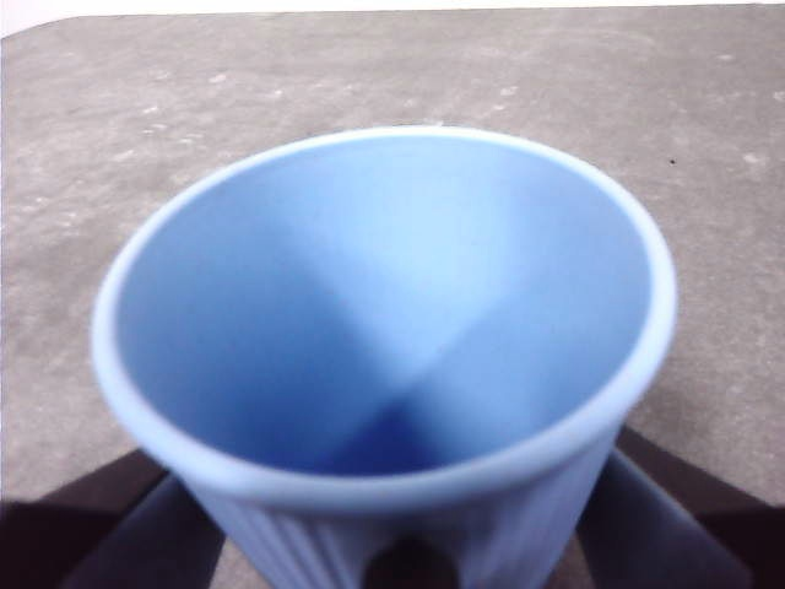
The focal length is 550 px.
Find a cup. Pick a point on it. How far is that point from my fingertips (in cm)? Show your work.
Where the fingertips would meet: pixel (401, 399), depth ≈ 13.4 cm
Cup: pixel (380, 336), depth ≈ 13.2 cm
Forward = object depth − fingertip depth = 13.2 − 13.4 = -0.2 cm
Right of the fingertips ≈ -0.5 cm
Down from the fingertips ≈ -1.5 cm
Total distance = √(forward² + right² + down²) = √((-0.2)² + (-0.5)² + (-1.5)²) = 1.6 cm
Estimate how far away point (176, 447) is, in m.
0.062
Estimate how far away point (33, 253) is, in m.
0.298
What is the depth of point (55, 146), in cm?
40.7
